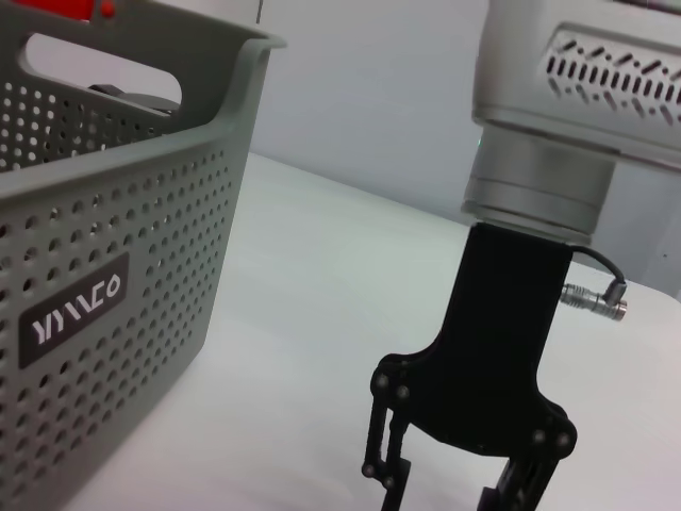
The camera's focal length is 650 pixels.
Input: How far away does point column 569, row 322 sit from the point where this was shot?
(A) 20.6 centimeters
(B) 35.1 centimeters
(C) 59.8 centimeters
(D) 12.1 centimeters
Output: C
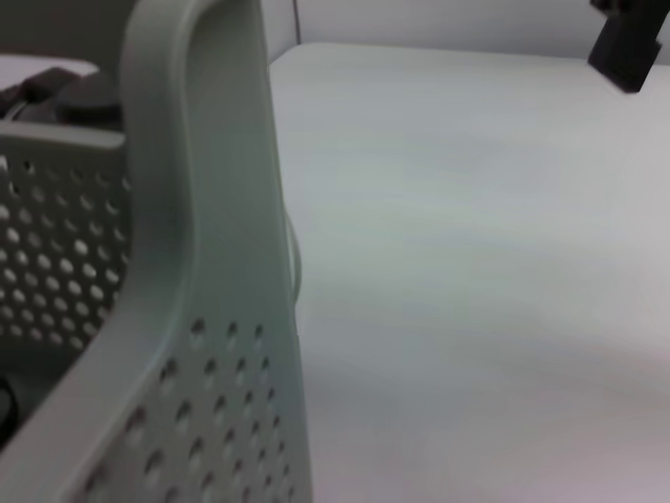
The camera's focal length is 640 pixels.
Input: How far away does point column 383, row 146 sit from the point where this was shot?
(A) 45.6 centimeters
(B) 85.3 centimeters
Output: A
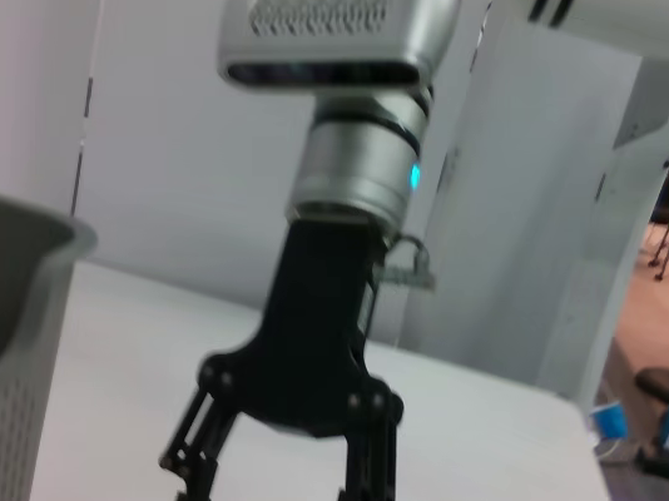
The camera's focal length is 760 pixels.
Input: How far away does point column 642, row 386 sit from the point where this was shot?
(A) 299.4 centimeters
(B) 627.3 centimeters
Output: A
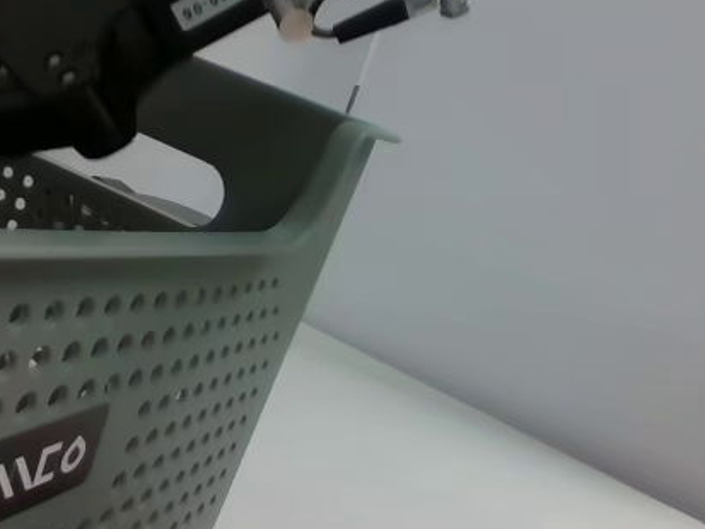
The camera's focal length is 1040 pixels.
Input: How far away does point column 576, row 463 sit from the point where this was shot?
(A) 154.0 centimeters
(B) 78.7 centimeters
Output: B
